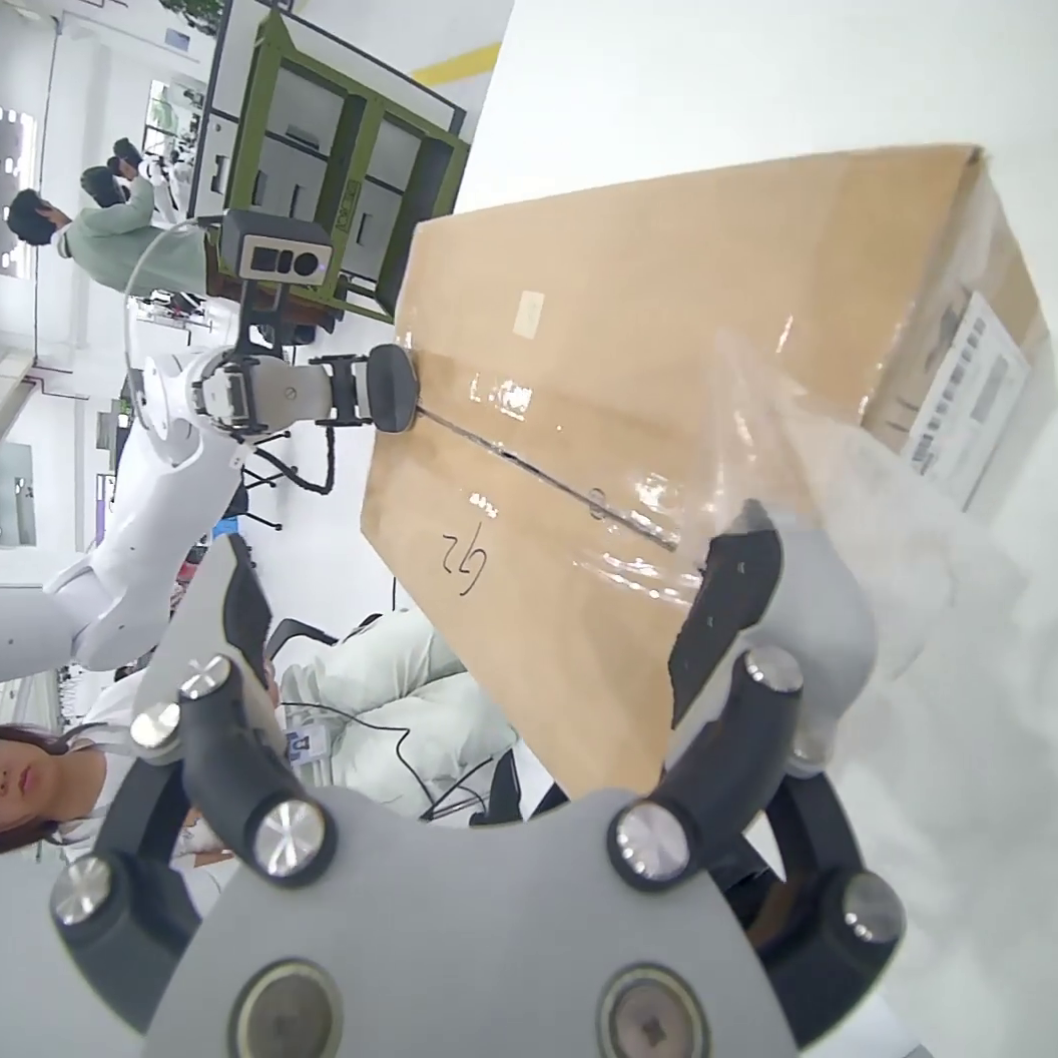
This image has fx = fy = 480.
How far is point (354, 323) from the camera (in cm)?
268.6
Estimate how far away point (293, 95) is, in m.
1.42
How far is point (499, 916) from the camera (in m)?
0.05
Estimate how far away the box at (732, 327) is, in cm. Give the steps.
Actual size ≈ 28.5 cm
Endpoints: (424, 610), (929, 147)
Apparent size = √((929 - 424)² + (610 - 147)²) = 685 px
Depth = focal length · actual size / apparent size = 480 · 28.5 / 685 = 20.0 cm
